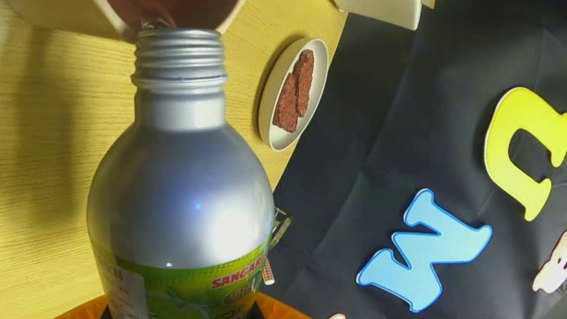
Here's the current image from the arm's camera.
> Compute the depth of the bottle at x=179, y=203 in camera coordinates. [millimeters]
Roughly 73 mm.
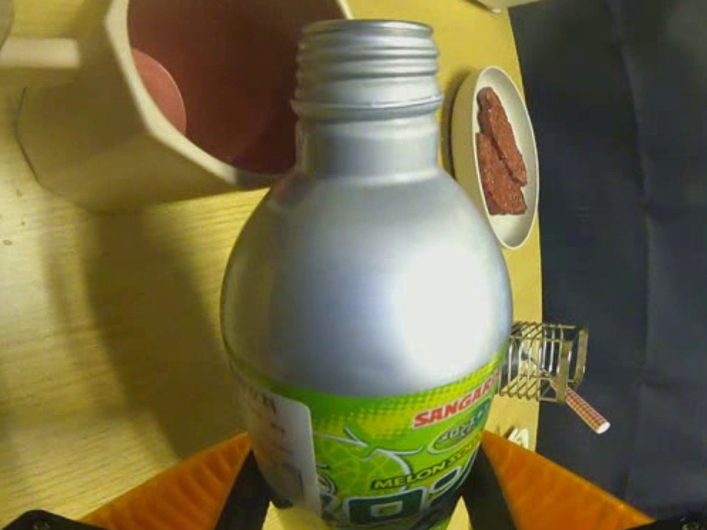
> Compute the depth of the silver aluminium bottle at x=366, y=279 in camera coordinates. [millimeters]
Roughly 78 mm.
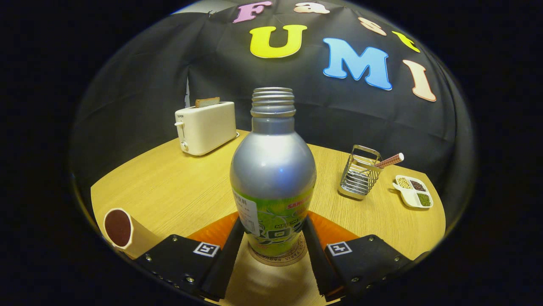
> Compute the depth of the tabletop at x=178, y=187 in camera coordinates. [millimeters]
Roughly 297 mm.
